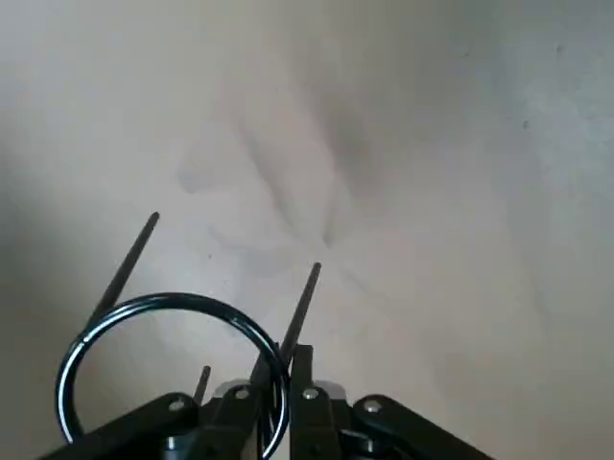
[INFO] the tripod at pixel (172, 303) depth: 13.5 cm
[INFO] the surface at (409, 290) vs the surface at (471, 69) nearer: The surface at (471, 69)
[INFO] the surface at (41, 34) observed depth: 24.6 cm
[INFO] the tripod at pixel (172, 303) → the surface at (409, 290) length: 19.6 cm
[INFO] distance from camera to the surface at (503, 135): 25.6 cm
[INFO] distance camera to the surface at (257, 99): 25.3 cm
[INFO] estimated depth of the surface at (92, 356): 30.1 cm
